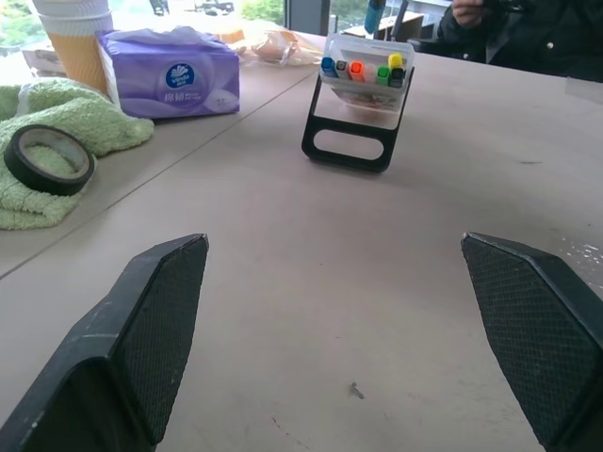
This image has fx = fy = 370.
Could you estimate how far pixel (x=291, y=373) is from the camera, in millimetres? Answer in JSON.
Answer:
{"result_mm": 170}
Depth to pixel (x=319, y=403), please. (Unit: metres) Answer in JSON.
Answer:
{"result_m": 0.160}
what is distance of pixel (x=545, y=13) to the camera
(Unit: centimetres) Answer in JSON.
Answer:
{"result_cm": 83.4}
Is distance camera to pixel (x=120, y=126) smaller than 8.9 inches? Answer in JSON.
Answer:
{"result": false}
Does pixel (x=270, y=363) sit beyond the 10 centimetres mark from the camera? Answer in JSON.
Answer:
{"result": true}
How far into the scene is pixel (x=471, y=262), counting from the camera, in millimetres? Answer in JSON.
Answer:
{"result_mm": 99}
